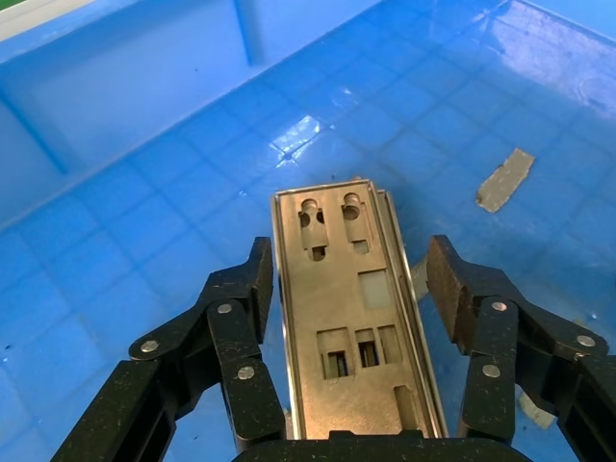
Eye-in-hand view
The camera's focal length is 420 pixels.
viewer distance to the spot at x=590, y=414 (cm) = 9.0
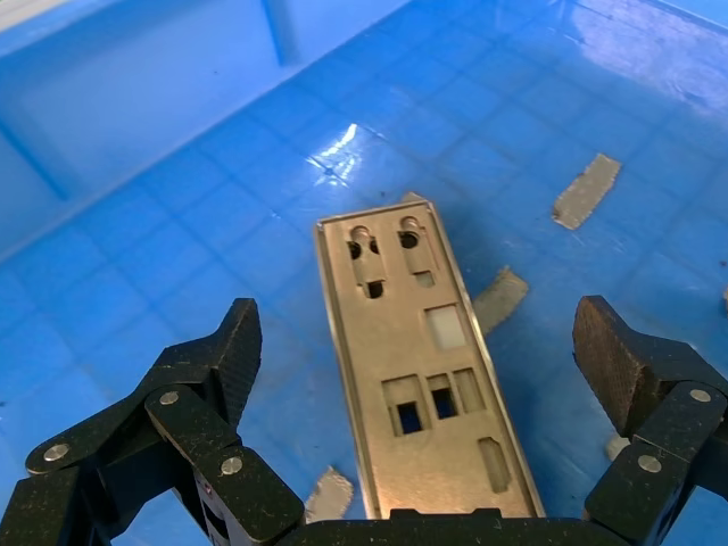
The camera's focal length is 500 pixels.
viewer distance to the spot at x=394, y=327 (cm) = 16.2
